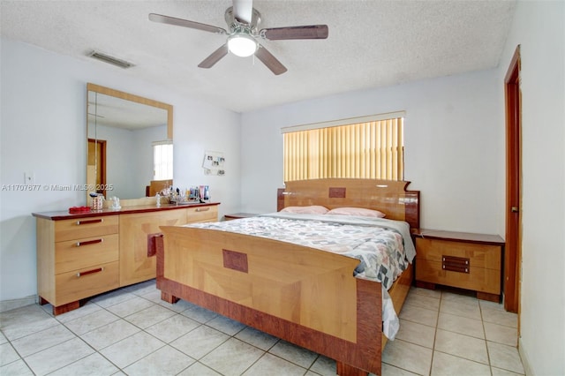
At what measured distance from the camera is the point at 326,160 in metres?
4.09

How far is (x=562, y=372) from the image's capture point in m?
1.05

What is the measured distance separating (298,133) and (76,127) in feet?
9.71

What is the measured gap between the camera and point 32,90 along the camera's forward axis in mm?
2539

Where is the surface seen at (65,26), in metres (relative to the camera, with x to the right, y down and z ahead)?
(-1.86, -1.39, 2.23)

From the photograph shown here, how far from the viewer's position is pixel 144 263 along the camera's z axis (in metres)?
2.92

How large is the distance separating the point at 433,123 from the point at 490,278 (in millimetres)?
1862

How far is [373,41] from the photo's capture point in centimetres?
245

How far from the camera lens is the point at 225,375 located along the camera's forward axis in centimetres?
155

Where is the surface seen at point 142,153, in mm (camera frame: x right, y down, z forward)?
(-1827, -455, 3400)

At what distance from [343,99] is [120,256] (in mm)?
3506

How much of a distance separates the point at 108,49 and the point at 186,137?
1545 mm

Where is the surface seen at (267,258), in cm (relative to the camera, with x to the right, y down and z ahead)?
(-11, 49, 181)

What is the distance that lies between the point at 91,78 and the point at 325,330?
137 inches

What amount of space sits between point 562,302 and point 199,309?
7.97 feet

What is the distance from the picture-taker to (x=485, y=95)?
9.84ft

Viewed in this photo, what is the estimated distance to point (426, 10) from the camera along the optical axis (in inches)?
79.0

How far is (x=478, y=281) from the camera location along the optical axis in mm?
2627

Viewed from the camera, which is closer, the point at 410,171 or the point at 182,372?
the point at 182,372

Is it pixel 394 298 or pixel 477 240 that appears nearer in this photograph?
pixel 394 298

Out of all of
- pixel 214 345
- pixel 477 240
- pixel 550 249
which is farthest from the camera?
pixel 477 240

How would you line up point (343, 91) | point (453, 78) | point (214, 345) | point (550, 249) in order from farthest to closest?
1. point (343, 91)
2. point (453, 78)
3. point (214, 345)
4. point (550, 249)

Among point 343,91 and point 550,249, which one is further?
point 343,91
